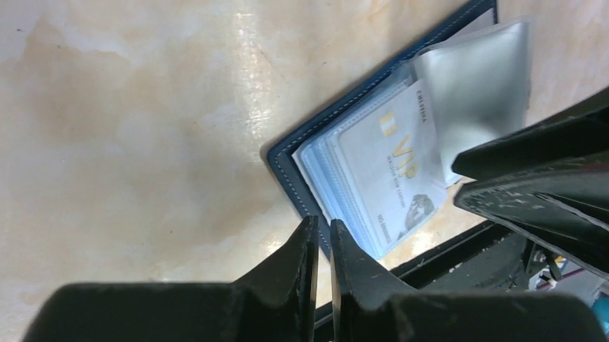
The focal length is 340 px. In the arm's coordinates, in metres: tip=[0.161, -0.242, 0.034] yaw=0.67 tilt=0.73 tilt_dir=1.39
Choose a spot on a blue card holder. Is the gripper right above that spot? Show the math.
Blue card holder: pixel (278, 155)
Going straight down, the gripper lands at: (301, 211)
Offset right in the image ≈ -0.009 m
Offset up in the image ≈ 0.030 m
Image right, in the arm's axes = (cos(yaw), sin(yaw)) = (cos(0.67), sin(0.67)) = (0.784, 0.621)
Image up, in the arm's axes = (-sin(yaw), cos(yaw)) = (-0.621, 0.784)
Move = offset right * image right + offset up * image up = -0.009 * (0.784, 0.621) + 0.030 * (-0.621, 0.784) = (-0.026, 0.018) m
Goal = tip + move = (0.161, -0.242) + (-0.026, 0.018) = (0.135, -0.224) m
Distance to move = sqrt((-0.026)^2 + 0.018^2) = 0.032 m
Lined up (within 0.02 m)? 0.032 >= 0.02, so no
